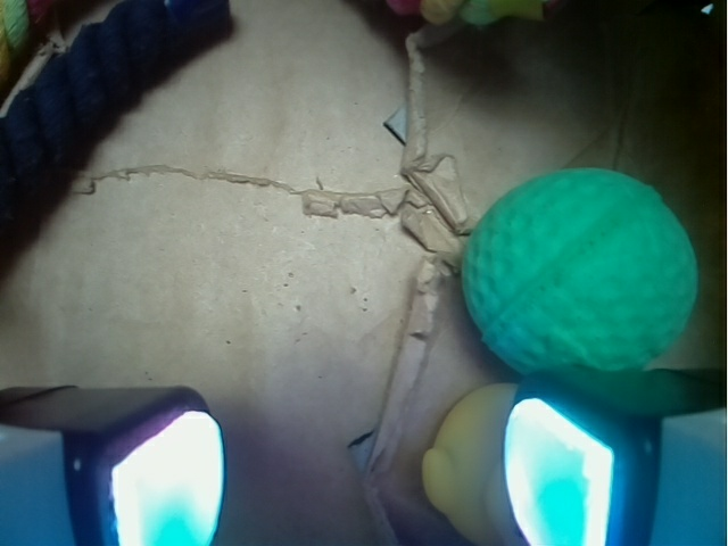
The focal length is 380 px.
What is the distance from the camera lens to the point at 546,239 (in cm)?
8.8

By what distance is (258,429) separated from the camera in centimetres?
12.3

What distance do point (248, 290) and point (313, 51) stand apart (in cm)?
9.4

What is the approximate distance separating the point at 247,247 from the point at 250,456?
70 millimetres

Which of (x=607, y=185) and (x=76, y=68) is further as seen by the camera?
(x=76, y=68)

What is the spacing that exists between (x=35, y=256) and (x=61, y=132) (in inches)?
1.69

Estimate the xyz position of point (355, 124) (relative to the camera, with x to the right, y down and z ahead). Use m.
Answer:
(0.004, -0.057, 0.139)

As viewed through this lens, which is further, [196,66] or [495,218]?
[196,66]

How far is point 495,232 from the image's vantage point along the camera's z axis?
0.10 m

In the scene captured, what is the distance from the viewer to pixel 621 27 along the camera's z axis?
151 mm

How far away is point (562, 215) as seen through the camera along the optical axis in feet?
0.29

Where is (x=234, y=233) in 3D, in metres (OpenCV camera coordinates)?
(-0.039, -0.015, 0.130)

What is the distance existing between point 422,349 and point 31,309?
133mm

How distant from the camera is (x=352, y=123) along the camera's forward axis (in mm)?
139

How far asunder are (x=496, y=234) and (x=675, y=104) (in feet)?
0.42

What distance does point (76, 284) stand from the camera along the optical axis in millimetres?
122

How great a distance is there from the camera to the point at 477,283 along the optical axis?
0.10m

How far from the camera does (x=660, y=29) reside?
14.9cm

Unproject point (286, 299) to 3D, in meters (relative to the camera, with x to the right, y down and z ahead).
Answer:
(-0.021, 0.007, 0.129)

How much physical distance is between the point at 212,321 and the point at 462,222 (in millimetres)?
93

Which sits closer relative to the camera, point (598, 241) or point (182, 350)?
point (598, 241)
